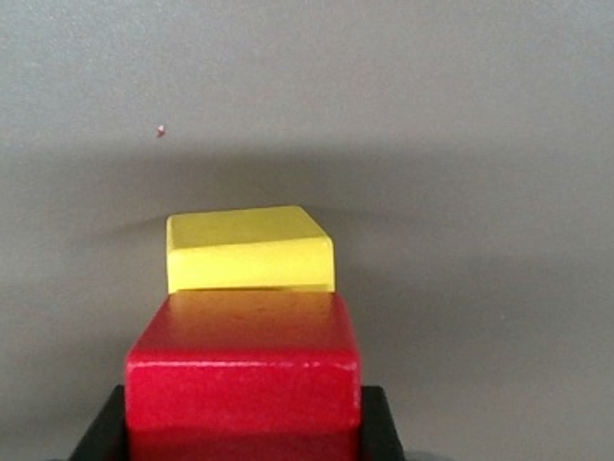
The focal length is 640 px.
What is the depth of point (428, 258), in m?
0.254
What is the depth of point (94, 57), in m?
0.217
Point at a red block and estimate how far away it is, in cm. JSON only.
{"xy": [240, 377], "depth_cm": 13.7}
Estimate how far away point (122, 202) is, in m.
0.227
